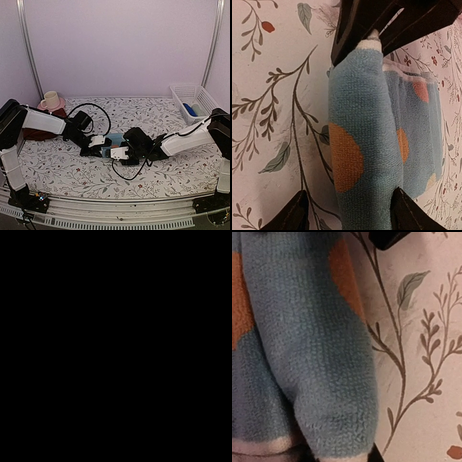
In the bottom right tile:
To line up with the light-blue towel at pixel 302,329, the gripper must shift left.
